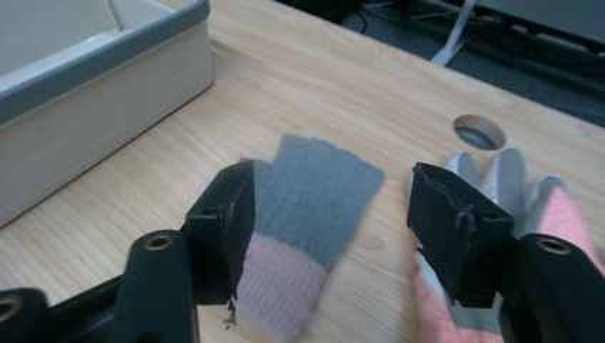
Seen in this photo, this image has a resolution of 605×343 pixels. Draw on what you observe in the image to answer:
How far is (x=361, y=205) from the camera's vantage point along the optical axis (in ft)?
0.77

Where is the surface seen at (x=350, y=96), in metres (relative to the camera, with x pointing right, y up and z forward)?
(0.051, 0.078, 0.327)

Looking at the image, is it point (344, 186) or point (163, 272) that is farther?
point (344, 186)

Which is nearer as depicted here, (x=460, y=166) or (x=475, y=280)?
(x=475, y=280)

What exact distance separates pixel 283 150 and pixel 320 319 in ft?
0.45

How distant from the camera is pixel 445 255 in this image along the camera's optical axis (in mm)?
79

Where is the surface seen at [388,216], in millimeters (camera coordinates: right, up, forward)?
(67, -35, 240)

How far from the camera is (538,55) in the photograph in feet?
5.01

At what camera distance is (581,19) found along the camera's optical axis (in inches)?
39.45

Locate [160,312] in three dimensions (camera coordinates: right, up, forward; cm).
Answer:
(-2.2, -2.2, 4.9)

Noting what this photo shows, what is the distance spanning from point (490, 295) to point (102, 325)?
86mm

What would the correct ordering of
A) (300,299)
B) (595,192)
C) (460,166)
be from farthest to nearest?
(595,192)
(460,166)
(300,299)

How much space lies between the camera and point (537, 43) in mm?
1574

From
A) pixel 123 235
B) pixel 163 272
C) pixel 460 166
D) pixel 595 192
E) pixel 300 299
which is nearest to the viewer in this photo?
pixel 163 272

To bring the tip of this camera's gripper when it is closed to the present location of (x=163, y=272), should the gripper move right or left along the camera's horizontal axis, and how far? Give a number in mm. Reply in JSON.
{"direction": "left", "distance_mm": 35}

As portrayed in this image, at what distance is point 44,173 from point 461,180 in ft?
0.87

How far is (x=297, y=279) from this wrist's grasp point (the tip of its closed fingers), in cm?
10.1

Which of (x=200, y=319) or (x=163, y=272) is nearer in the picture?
(x=163, y=272)

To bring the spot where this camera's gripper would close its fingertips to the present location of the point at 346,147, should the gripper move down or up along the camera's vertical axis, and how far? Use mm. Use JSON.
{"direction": "up", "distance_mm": 28}

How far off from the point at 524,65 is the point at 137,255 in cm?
185.8

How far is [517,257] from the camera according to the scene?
0.07 m

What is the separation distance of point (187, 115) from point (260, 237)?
0.16 m

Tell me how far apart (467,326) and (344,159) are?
144 millimetres

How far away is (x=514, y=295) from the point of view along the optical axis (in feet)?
0.21

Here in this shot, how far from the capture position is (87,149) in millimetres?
240

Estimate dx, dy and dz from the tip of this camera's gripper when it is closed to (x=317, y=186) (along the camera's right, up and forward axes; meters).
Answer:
(0.003, -0.005, 0.130)

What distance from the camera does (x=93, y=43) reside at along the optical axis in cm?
35.8
